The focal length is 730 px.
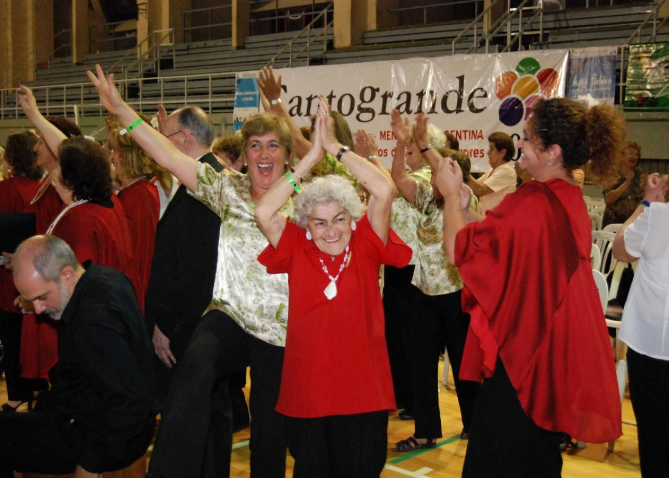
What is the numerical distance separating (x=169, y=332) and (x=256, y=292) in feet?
2.11

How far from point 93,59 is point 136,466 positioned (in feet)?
61.2

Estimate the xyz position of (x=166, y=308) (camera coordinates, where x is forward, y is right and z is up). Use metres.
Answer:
(3.30, -0.76, -0.31)

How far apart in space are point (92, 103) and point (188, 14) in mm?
3549

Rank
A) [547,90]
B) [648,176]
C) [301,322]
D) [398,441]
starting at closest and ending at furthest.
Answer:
[301,322] < [648,176] < [398,441] < [547,90]

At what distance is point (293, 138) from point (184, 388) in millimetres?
1454

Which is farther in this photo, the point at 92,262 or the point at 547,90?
the point at 547,90

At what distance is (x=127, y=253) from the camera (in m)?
3.67

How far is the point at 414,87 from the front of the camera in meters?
9.30

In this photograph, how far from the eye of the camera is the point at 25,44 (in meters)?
20.7

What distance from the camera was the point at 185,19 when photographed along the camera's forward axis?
19.0m

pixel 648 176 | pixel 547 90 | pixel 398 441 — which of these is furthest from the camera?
pixel 547 90

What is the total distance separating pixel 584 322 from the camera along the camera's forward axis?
236 centimetres

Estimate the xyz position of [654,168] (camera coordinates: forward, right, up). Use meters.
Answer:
(9.32, 4.09, 0.90)

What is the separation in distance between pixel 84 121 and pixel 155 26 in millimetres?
3766

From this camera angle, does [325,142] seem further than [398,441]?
No

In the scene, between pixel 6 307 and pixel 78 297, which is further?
pixel 6 307

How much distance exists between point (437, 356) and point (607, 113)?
6.79 feet

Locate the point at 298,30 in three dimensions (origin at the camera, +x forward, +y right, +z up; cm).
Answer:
(1691, -84, 482)

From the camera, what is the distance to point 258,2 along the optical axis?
65.0 ft

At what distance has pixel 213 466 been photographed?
2887mm

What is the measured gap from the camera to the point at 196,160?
3.17 meters

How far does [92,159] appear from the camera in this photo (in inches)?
141
